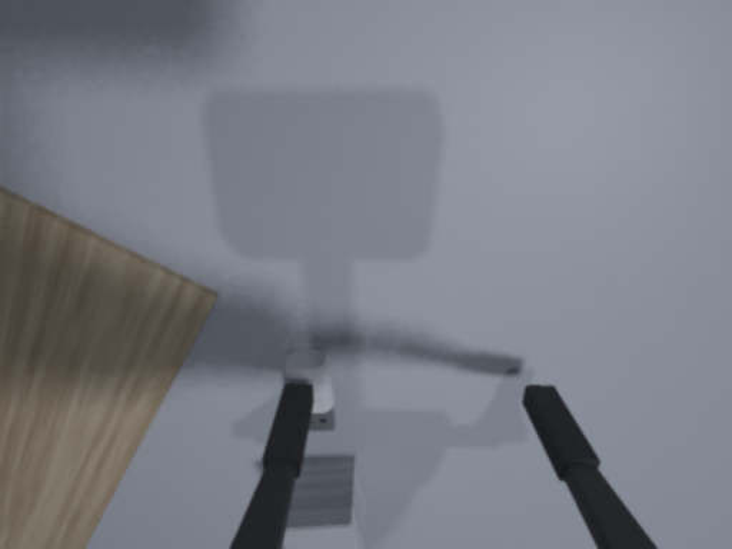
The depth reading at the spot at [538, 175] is 98 mm.
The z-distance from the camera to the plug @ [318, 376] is 123 mm.
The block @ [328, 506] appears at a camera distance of 141 mm.
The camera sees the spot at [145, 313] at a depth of 121 mm.
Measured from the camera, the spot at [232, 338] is 128 mm away.
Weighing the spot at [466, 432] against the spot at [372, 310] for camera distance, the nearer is the spot at [372, 310].
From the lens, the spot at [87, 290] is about 117 mm away.
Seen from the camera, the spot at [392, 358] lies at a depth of 130 mm.
